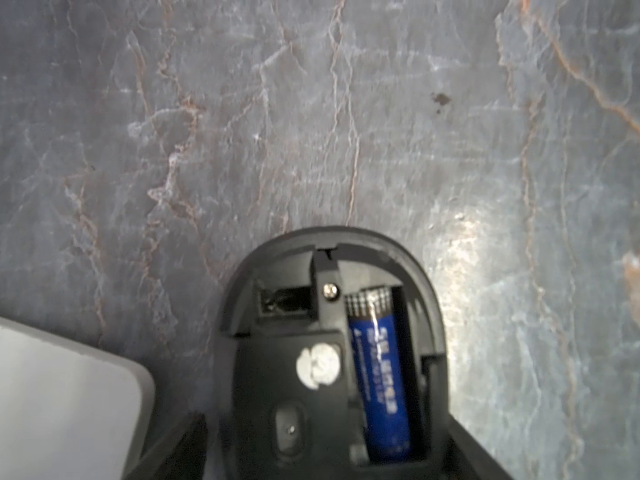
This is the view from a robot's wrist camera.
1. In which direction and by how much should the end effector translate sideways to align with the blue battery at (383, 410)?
1.9cm to the right
